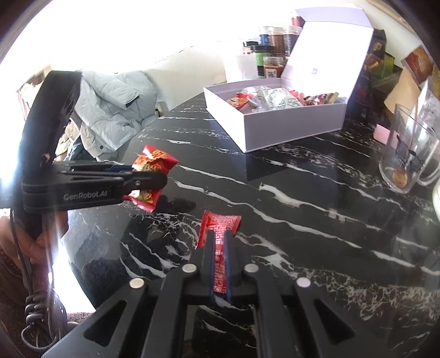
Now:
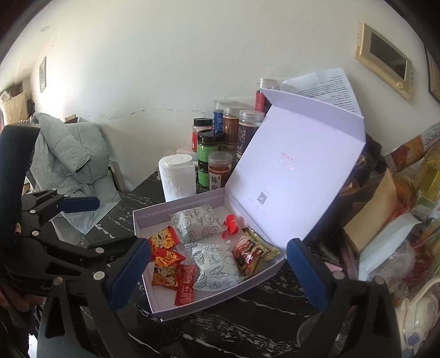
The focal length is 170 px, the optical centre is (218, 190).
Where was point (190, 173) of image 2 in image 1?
[253, 61]
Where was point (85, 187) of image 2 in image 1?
[134, 122]
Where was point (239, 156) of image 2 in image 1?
[288, 56]
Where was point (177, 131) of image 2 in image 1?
hidden
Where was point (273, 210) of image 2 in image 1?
[325, 74]
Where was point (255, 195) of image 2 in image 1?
[309, 71]
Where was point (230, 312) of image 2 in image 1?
[313, 145]
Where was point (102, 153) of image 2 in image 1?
[150, 92]
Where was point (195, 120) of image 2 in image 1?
[244, 42]
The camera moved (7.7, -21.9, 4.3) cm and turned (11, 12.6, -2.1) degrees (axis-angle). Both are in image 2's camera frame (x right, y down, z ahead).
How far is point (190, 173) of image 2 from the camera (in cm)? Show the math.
Same point in image 1: (253, 61)
Lens distortion: too large to triangulate
Depth ≈ 35.4 cm
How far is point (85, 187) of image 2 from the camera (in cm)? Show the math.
Same point in image 1: (134, 122)
Lens distortion: too large to triangulate
Depth ≈ 67.6 cm
